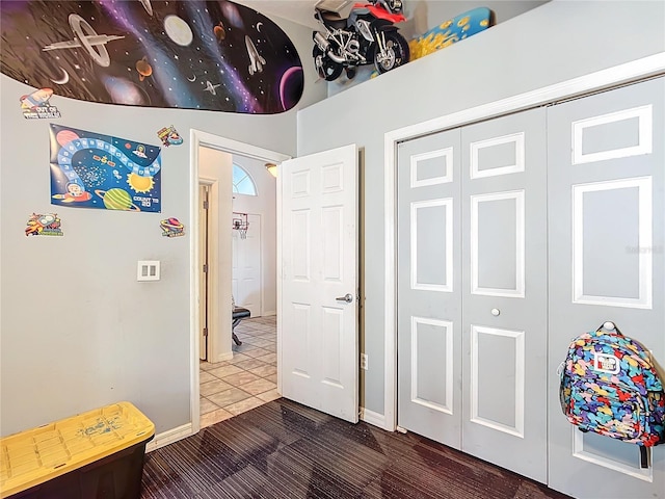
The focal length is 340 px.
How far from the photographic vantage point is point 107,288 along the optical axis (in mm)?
1998

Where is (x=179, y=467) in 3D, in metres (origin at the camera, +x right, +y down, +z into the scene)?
(-0.89, 1.27, 1.98)

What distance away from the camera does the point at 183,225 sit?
7.54ft

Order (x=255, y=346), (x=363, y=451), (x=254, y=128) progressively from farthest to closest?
(x=255, y=346) > (x=254, y=128) > (x=363, y=451)

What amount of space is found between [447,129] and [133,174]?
1957 millimetres

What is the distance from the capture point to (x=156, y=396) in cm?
219

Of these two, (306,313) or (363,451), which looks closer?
(363,451)

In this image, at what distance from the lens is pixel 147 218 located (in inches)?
84.1

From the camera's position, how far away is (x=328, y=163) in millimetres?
2576

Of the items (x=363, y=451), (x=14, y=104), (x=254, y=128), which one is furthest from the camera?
(x=254, y=128)

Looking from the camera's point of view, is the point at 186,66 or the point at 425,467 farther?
the point at 186,66

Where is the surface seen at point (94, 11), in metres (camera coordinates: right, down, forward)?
(-1.38, -1.38, 1.97)

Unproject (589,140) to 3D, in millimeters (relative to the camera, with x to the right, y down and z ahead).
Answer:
(1225, -517, 1615)

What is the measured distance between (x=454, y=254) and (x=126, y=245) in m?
2.00

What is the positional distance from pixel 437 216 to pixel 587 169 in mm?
784

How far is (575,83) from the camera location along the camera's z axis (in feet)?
5.36

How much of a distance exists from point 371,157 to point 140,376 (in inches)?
83.5

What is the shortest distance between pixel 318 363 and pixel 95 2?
2.74 metres

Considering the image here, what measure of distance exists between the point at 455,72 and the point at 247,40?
1645 mm

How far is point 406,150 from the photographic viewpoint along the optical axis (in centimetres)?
230

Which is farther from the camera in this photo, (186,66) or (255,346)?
(255,346)

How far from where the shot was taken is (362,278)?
2545 mm

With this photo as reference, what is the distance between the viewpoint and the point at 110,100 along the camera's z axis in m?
2.01
